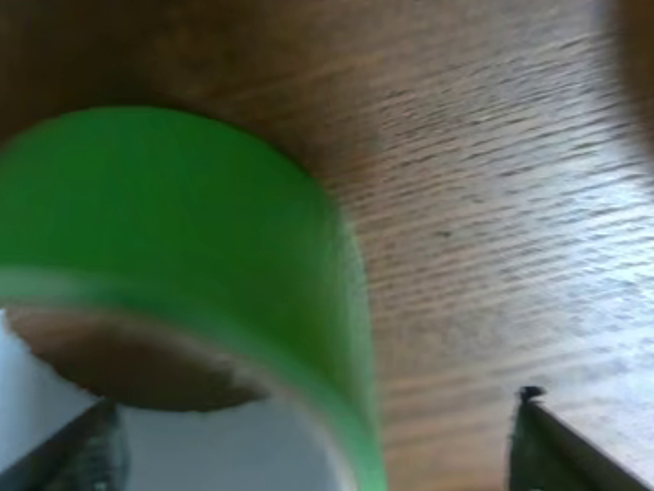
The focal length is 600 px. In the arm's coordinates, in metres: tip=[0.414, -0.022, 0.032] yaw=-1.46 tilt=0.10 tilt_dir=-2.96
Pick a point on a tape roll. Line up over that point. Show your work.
Tape roll: at (138, 215)
Where the gripper would land: (317, 430)
Gap right in the image ≈ -0.024 m
Gap up in the image ≈ 0.038 m
Image right, in the arm's axes = (cos(yaw), sin(yaw)) = (cos(-1.46), sin(-1.46)) = (0.111, -0.994)
Image up, in the arm's axes = (-sin(yaw), cos(yaw)) = (0.994, 0.111)
Move = gap right · image right + gap up · image up = -0.024 · (0.111, -0.994) + 0.038 · (0.994, 0.111) = (0.035, 0.028) m
New position = tip + move = (0.414, -0.022) + (0.035, 0.028) = (0.449, 0.006) m
Distance to move = √(0.035² + 0.028²) = 0.045 m
Already lined up (within 0.02 m)? 0.045 ≥ 0.02, so no
